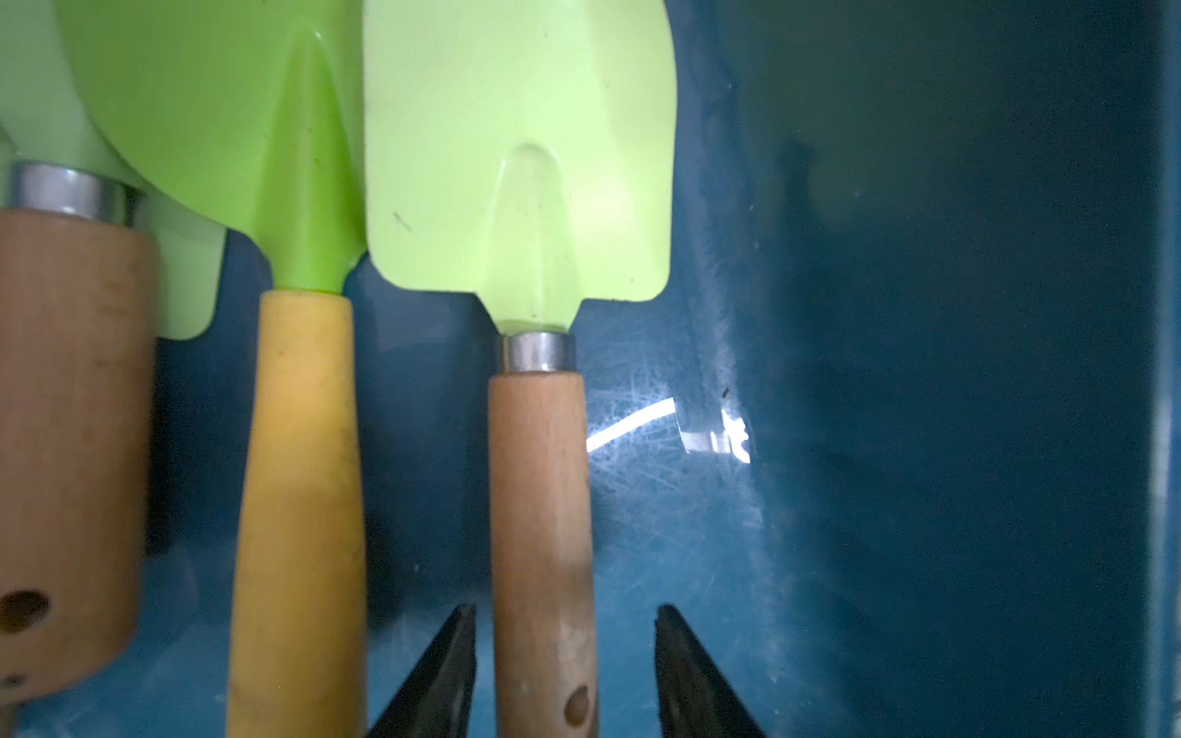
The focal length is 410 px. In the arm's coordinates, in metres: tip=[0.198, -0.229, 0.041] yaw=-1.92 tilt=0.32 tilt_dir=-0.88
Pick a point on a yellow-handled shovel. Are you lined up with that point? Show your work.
Yellow-handled shovel: pixel (294, 510)
Going straight down, the gripper lands at: (573, 591)
Offset right in the image ~ -0.055 m
Offset up in the image ~ 0.026 m
Image right, in the arm's axes = (cos(yaw), sin(yaw)) = (cos(-1.92), sin(-1.92)) = (-0.342, -0.940)
Image up, in the arm's axes = (-sin(yaw), cos(yaw)) = (0.940, -0.342)
Move = offset right * image right + offset up * image up = -0.055 * (-0.342, -0.940) + 0.026 * (0.940, -0.342) = (0.043, 0.043) m
Goal = tip + move = (0.198, -0.229) + (0.043, 0.043) = (0.241, -0.186) m
Distance to move = sqrt(0.043**2 + 0.043**2) = 0.061 m
Lined up (within 0.02 m)? 0.061 >= 0.02, so no
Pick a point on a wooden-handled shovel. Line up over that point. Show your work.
Wooden-handled shovel: pixel (540, 499)
Going straight down, the gripper lands at: (573, 591)
Offset right in the image ~ -0.007 m
Offset up in the image ~ 0.023 m
Image right, in the arm's axes = (cos(yaw), sin(yaw)) = (cos(-1.92), sin(-1.92)) = (-0.342, -0.940)
Image up, in the arm's axes = (-sin(yaw), cos(yaw)) = (0.940, -0.342)
Move = offset right * image right + offset up * image up = -0.007 * (-0.342, -0.940) + 0.023 * (0.940, -0.342) = (0.024, -0.001) m
Goal = tip + move = (0.198, -0.229) + (0.024, -0.001) = (0.222, -0.230) m
Distance to move = sqrt(0.024**2 + (-0.001)**2) = 0.024 m
Lined up before the move (within 0.02 m)? 0.024 >= 0.02, so no
